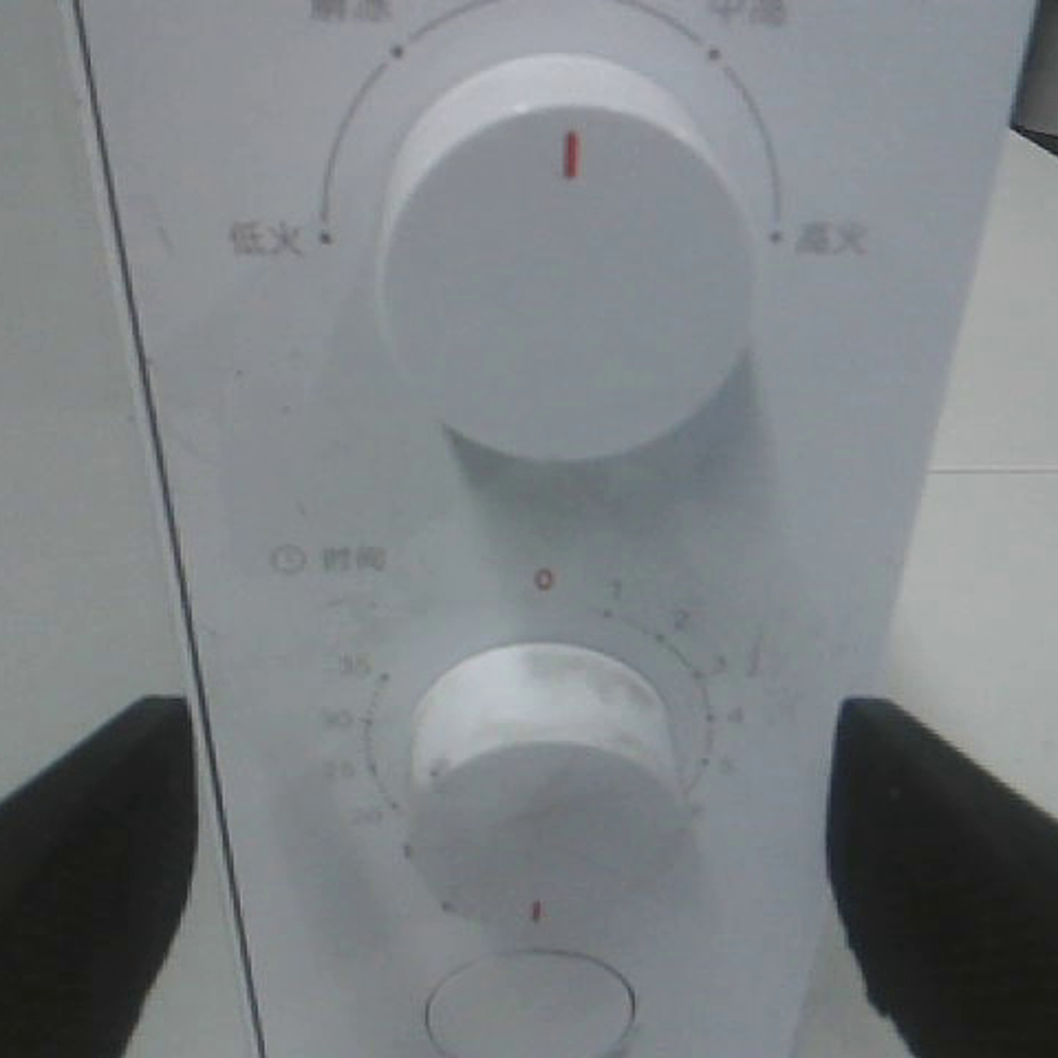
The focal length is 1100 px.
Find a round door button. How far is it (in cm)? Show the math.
Location: (532, 1012)
Endpoints: (428, 1002), (633, 1002)
Apparent size = 633 - 428 = 205 px
Actual size ~ 3.5 cm
Distance from the camera = focal length * actual size / apparent size = 1100 * 3.5 / 205 = 18.8 cm
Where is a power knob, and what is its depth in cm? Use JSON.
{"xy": [565, 263], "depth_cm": 10.3}
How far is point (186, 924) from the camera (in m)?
0.175
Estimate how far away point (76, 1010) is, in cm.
8.9
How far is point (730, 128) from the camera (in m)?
0.113
